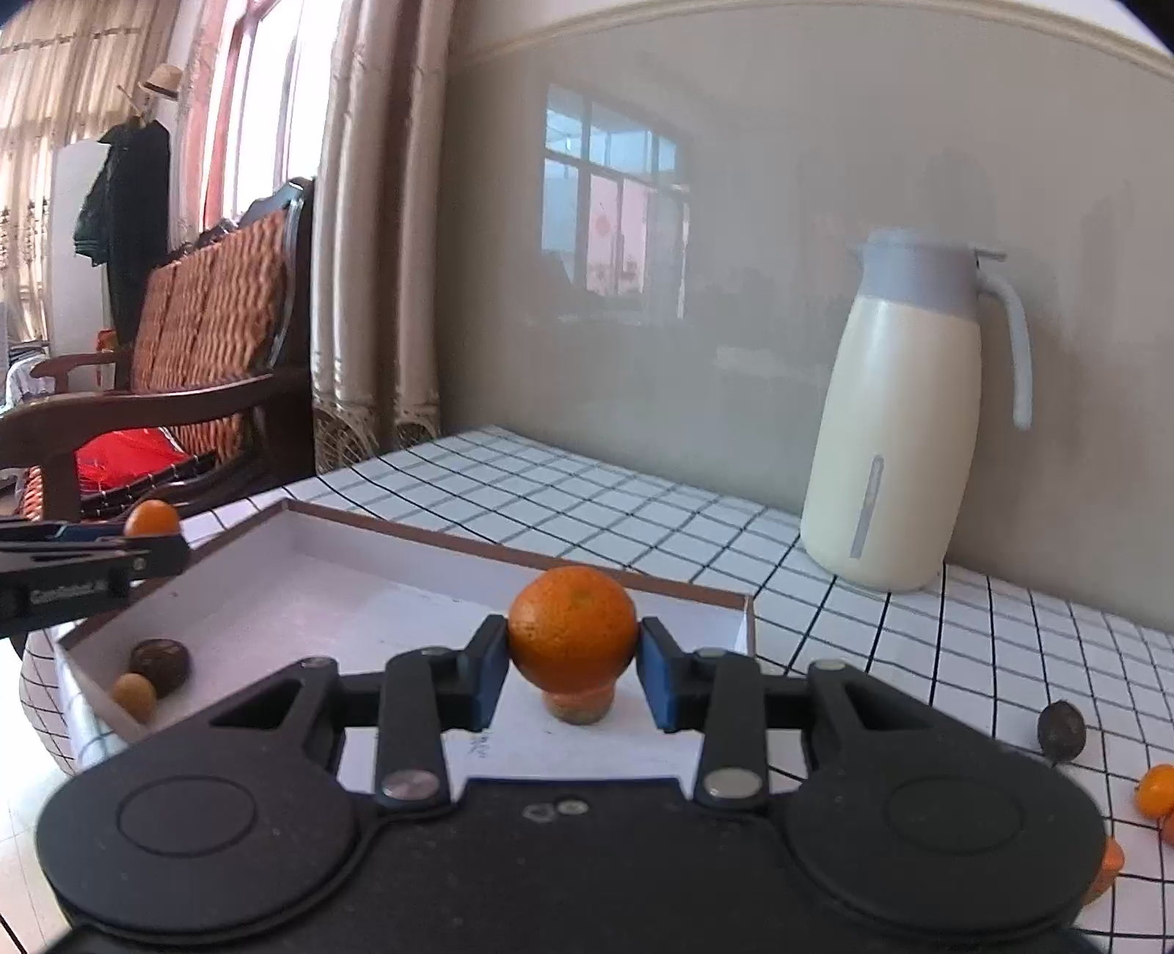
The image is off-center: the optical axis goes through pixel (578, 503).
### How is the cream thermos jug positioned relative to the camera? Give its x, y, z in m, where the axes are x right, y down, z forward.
(0.229, -0.049, 0.336)

